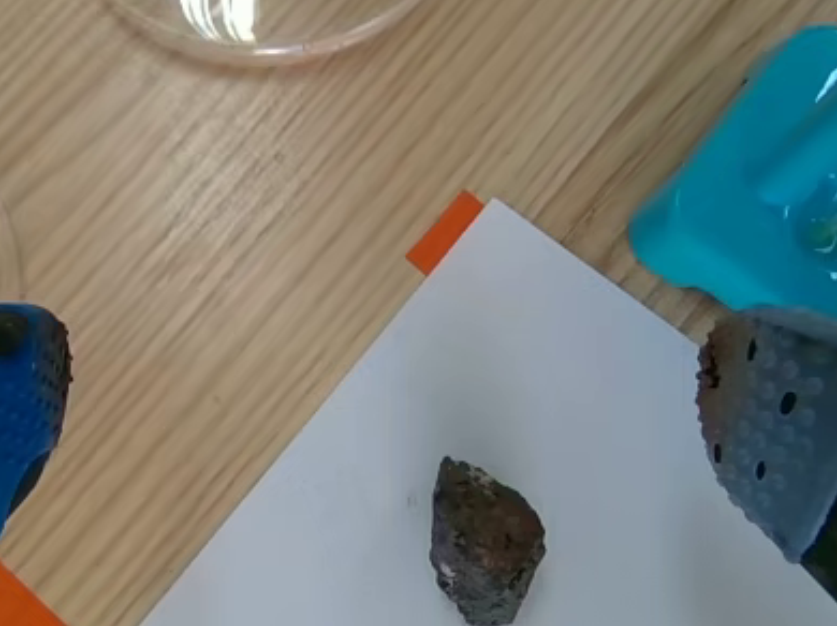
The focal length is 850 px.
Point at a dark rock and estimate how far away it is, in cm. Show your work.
Position in the image: (486, 541)
Opposite edges: (430, 540), (543, 546)
Size in pixels = √((543 - 430)² + (546 - 540)²) = 113 px
Real size ≈ 1.9 cm
Distance from the camera = focal length · real size / size in pixels = 850 · 1.9 / 113 = 14.3 cm
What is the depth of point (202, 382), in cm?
16.8
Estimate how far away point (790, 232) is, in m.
0.152
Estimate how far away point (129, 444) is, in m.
0.166
